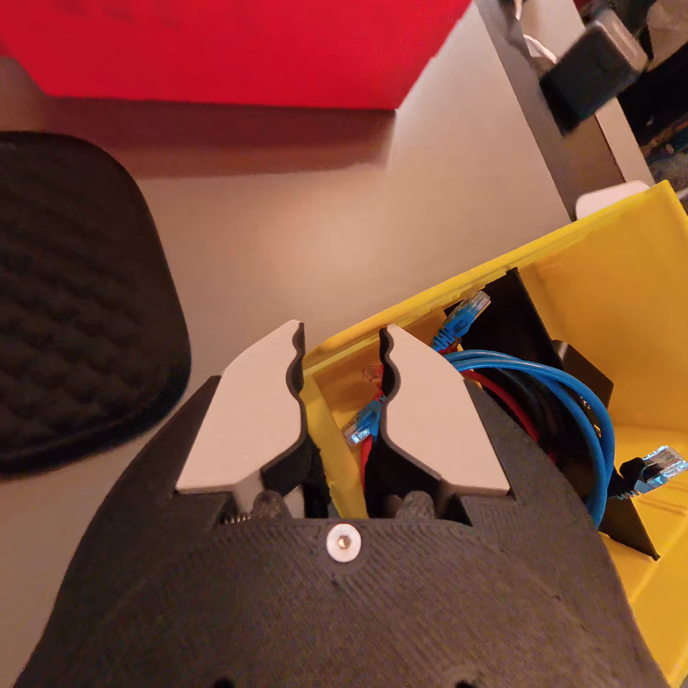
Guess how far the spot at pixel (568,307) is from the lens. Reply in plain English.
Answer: The camera is separated from the spot at pixel (568,307) by 0.269 metres.
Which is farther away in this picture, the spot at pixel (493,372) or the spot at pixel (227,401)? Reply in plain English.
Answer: Measured from the camera, the farther of the spot at pixel (493,372) and the spot at pixel (227,401) is the spot at pixel (493,372).
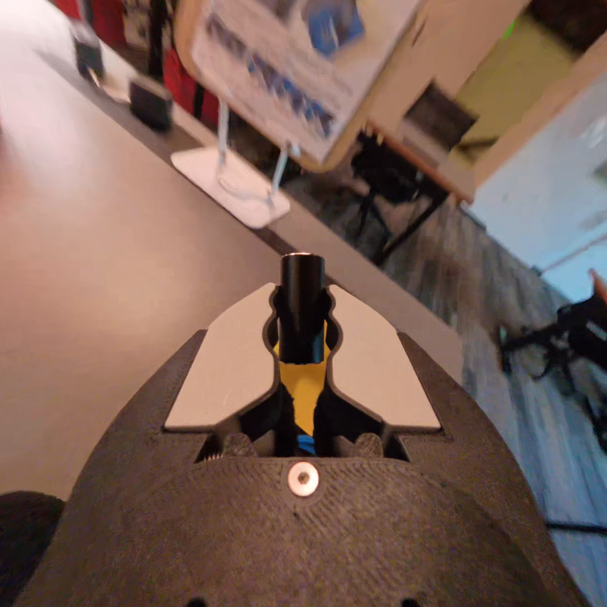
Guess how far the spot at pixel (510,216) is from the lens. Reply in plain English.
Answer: The camera is separated from the spot at pixel (510,216) by 3.754 metres.
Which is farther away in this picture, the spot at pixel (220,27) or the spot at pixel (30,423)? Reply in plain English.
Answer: Measured from the camera, the farther of the spot at pixel (220,27) and the spot at pixel (30,423) is the spot at pixel (220,27).
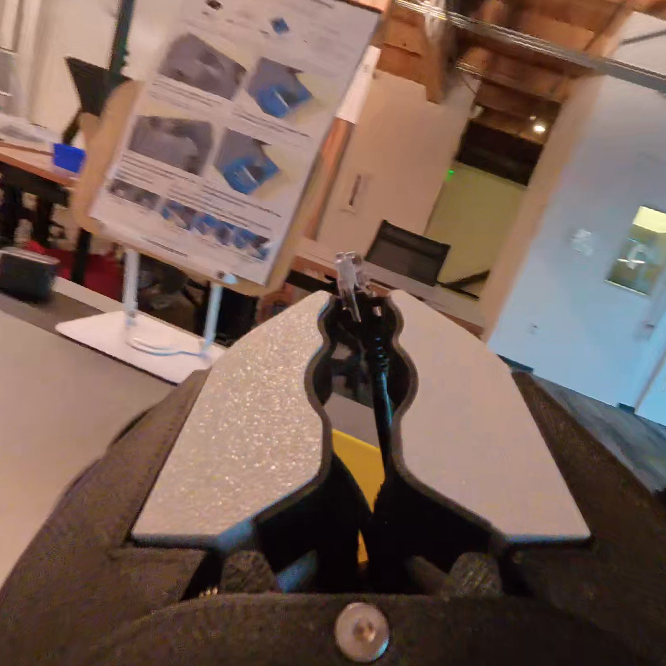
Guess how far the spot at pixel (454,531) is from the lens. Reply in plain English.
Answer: The camera is separated from the spot at pixel (454,531) by 0.066 metres.
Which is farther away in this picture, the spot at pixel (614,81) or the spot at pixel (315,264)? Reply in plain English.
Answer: Measured from the camera, the farther of the spot at pixel (614,81) and the spot at pixel (315,264) is the spot at pixel (614,81).
